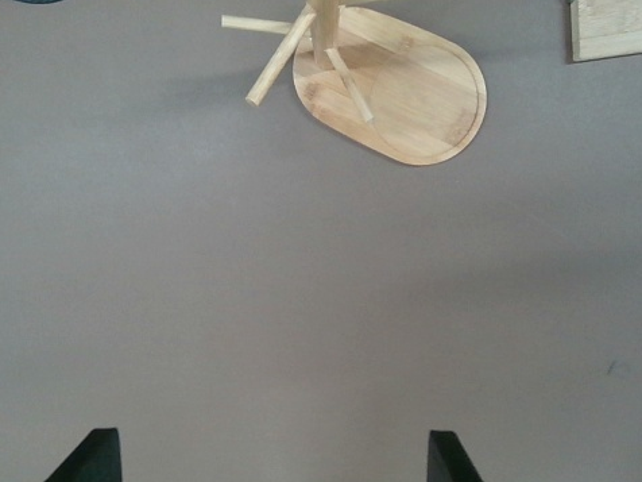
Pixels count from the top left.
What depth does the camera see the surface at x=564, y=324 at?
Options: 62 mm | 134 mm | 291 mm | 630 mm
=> 630 mm
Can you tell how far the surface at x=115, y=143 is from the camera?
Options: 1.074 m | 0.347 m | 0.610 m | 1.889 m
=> 0.610 m
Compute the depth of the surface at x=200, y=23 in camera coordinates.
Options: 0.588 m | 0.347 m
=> 0.588 m
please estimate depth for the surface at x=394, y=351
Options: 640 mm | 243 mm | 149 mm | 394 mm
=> 640 mm
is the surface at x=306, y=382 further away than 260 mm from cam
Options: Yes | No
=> Yes
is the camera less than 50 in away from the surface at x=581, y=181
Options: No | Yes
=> Yes
